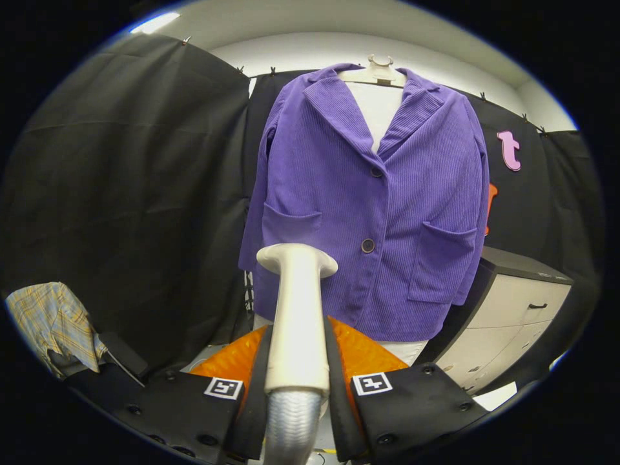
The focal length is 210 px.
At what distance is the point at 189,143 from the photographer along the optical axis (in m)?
0.741

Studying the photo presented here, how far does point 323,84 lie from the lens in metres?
0.311

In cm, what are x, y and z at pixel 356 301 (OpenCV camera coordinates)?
(7.5, 12.5, 31.5)

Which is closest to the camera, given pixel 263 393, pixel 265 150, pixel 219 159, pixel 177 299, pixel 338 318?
pixel 263 393

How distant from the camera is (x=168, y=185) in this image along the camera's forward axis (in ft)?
2.265

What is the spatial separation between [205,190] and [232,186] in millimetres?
201

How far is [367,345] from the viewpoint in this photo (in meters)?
0.097

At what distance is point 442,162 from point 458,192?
6.3cm

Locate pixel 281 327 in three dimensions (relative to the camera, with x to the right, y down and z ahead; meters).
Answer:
(-0.015, 0.060, 0.104)

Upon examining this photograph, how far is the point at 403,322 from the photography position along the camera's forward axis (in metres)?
0.309

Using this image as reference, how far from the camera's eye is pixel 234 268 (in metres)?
1.188

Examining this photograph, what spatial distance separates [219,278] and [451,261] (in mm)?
1107

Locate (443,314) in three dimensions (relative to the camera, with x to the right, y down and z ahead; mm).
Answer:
(246, 167, 300)

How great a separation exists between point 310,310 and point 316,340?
24 mm

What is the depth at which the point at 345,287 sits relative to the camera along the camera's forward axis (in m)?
0.327

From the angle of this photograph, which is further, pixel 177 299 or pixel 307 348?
pixel 177 299

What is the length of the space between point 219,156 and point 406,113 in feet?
3.025

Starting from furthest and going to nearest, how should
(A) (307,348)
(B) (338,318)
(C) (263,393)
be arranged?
(B) (338,318), (A) (307,348), (C) (263,393)

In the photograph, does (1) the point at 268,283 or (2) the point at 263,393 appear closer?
(2) the point at 263,393

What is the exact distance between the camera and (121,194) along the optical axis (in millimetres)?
498

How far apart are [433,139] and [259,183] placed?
0.333m

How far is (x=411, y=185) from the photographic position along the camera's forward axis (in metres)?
0.298

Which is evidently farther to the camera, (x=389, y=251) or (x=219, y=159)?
(x=219, y=159)
